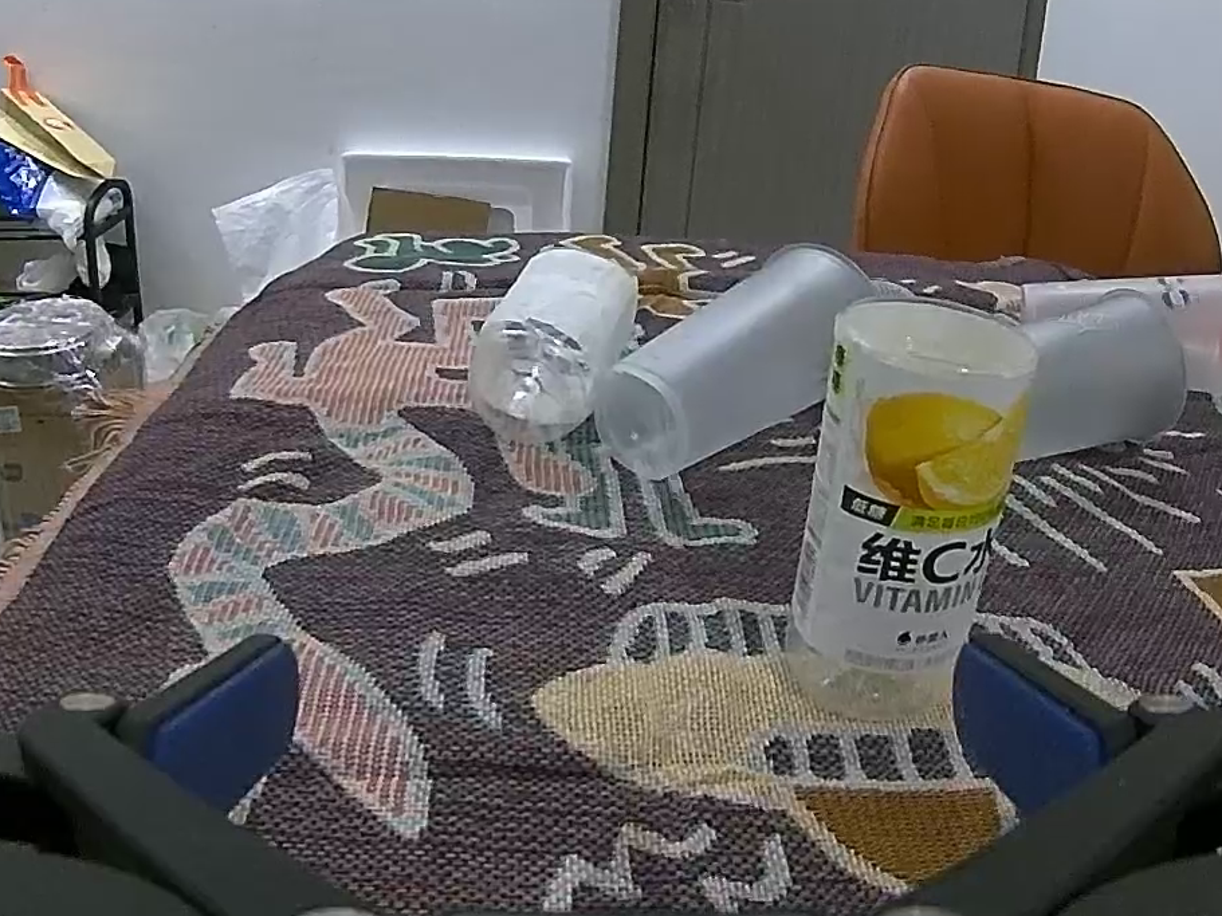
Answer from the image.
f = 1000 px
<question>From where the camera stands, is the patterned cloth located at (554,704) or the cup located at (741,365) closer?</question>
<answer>patterned cloth</answer>
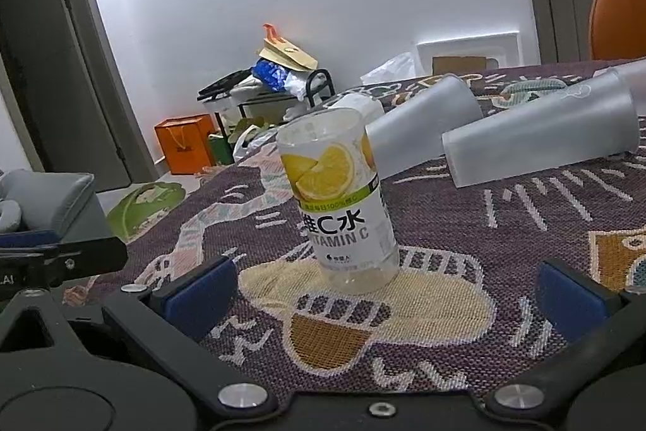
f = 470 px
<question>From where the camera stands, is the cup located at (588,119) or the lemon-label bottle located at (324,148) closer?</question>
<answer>lemon-label bottle</answer>
